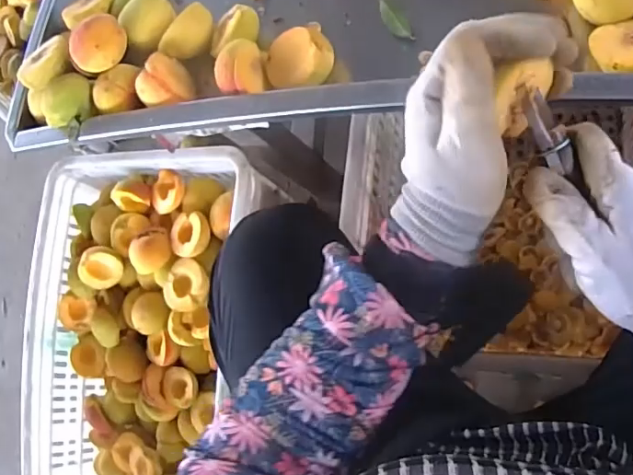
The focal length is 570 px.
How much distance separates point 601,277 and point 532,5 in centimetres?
34.3

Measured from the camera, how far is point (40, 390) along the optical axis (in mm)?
750

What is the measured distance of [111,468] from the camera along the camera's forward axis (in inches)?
31.52

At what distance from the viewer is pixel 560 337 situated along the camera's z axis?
0.693 meters

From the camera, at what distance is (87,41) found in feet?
1.645

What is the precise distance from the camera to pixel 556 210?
10.72 inches

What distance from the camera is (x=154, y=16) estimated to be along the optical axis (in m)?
0.539

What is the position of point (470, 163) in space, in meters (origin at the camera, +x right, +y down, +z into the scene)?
(0.074, -0.036, 0.267)

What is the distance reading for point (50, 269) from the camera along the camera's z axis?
2.574ft

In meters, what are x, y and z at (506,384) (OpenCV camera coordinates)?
(0.270, 0.214, 0.767)

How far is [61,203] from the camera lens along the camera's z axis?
2.636ft

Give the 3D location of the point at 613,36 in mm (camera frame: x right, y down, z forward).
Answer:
(230, -164, 387)

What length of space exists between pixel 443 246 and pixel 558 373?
1.772ft

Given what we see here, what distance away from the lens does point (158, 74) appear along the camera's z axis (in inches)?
19.99
